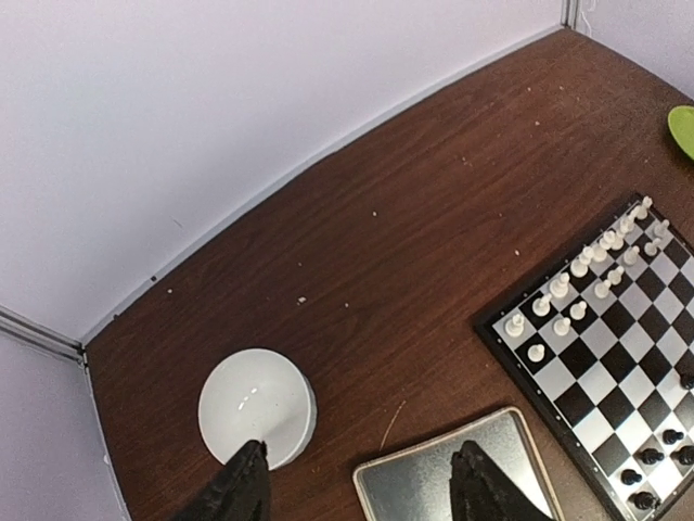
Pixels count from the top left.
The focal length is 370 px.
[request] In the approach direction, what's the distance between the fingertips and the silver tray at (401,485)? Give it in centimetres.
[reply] 13.1 cm.
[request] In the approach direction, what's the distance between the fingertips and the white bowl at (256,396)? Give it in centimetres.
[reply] 20.4 cm.
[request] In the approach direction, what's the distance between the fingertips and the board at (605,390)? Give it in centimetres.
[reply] 14.8 cm.
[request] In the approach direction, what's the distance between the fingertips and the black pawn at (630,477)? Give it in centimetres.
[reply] 7.4 cm.
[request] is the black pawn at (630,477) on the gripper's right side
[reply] yes
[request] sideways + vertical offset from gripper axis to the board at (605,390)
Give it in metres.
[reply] The sideways and vertical offset from the gripper's axis to the board at (605,390) is 0.233 m to the right and 0.131 m down.
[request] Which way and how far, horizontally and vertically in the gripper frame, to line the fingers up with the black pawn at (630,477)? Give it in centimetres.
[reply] To line the gripper up with the black pawn at (630,477) in its own frame, it should move 24.7 cm to the right and 17.9 cm down.
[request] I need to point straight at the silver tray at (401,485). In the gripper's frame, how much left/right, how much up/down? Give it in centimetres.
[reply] The gripper should go 4.0 cm to the right and 22.4 cm down.
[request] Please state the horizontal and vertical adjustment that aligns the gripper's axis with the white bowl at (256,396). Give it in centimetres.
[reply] To center the white bowl at (256,396) on the tool axis, the gripper moves 10.7 cm to the left and 17.7 cm down.
